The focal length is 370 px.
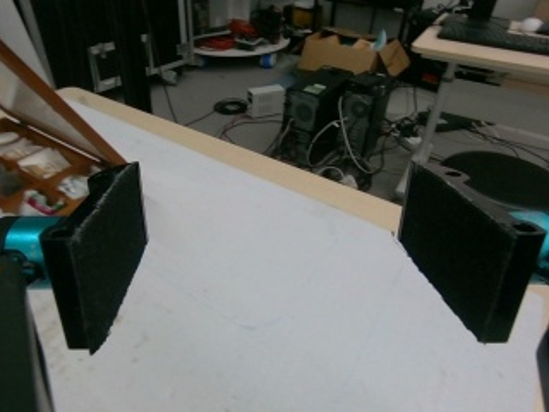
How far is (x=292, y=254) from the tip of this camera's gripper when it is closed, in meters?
0.29

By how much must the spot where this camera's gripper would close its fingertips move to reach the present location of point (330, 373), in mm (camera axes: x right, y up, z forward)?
(45, -127, 189)

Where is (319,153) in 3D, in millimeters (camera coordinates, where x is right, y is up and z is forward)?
(212, 249, 1799)

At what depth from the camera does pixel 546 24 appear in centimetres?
138.8

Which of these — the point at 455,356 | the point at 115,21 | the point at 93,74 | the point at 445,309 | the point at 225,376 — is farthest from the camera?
the point at 93,74

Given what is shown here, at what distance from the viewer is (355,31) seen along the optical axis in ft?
10.30

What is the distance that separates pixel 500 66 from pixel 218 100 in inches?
63.98

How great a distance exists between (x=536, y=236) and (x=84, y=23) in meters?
2.20

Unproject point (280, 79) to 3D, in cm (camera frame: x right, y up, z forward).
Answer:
(3.9, 91.3, 270.8)

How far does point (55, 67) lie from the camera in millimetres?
1756

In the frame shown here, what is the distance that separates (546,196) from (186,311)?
3.100ft

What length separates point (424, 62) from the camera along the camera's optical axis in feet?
8.49

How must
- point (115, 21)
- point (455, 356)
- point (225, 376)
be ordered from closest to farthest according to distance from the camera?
point (225, 376) → point (455, 356) → point (115, 21)

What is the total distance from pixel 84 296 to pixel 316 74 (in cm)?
185.0

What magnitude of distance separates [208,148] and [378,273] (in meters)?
0.33

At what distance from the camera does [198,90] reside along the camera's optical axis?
2484mm

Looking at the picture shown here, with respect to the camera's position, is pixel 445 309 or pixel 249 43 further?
pixel 249 43

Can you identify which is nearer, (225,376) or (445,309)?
(225,376)

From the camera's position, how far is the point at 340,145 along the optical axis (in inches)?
71.05

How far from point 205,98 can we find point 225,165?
1990 millimetres

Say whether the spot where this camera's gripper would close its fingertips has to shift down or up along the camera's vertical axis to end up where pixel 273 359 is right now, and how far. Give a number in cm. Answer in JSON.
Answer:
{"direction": "down", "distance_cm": 12.0}

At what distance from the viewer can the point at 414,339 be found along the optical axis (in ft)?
1.09

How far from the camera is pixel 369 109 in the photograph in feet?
5.61

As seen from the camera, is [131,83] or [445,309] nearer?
[445,309]

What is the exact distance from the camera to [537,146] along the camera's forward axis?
2111mm

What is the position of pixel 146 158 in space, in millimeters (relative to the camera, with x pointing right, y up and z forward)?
(-186, 69, 530)

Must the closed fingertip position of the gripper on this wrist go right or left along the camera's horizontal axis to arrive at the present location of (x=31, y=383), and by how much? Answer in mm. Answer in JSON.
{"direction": "left", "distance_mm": 30}
